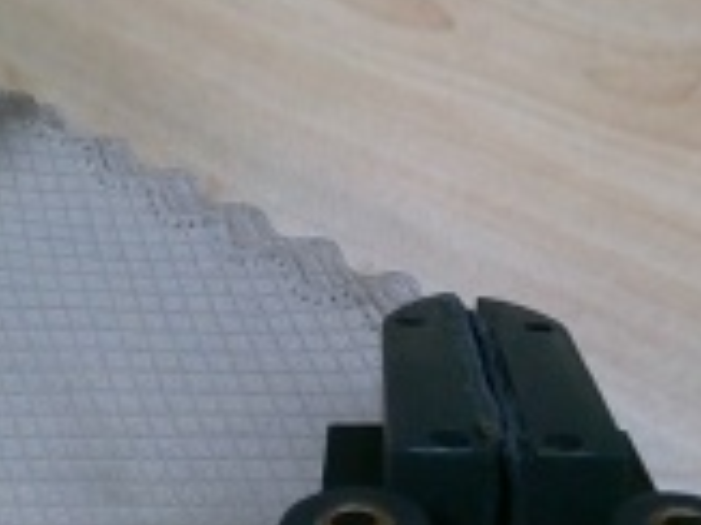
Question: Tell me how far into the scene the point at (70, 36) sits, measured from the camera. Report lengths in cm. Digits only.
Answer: 19.4

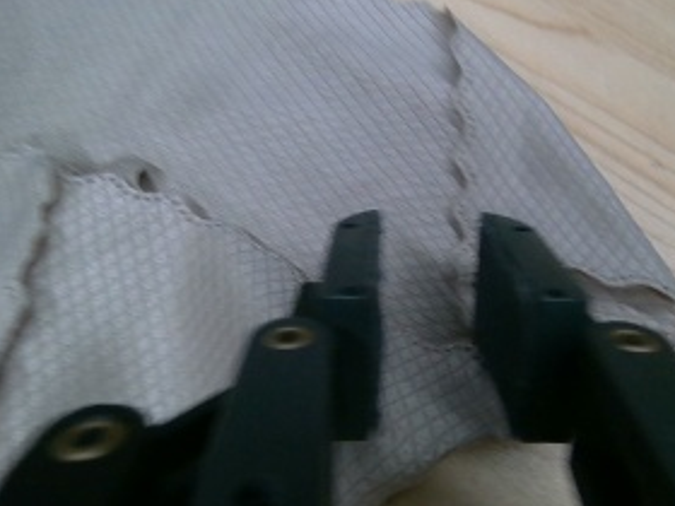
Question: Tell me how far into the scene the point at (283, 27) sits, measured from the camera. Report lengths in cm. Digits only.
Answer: 12.8

